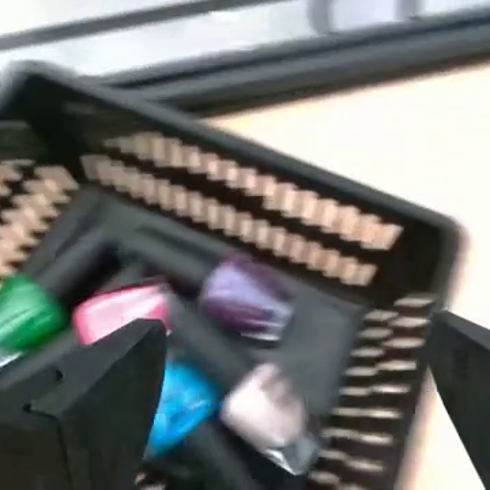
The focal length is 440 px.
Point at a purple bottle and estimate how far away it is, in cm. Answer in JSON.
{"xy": [244, 300], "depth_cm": 15.2}
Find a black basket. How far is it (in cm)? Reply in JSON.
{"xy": [63, 134], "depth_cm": 16.7}
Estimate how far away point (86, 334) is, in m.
0.147
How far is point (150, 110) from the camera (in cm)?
13.9
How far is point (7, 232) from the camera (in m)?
0.166
